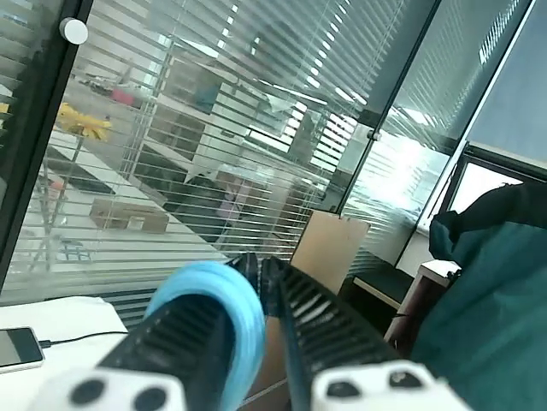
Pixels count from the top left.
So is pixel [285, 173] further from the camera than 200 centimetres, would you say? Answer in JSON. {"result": false}
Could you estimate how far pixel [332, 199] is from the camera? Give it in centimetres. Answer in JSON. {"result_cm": 130}
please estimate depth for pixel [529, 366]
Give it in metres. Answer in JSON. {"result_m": 0.83}
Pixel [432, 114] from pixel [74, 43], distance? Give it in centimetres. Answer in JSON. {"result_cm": 141}
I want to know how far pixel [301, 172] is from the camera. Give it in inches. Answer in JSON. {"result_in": 44}
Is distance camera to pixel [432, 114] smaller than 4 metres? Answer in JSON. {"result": true}
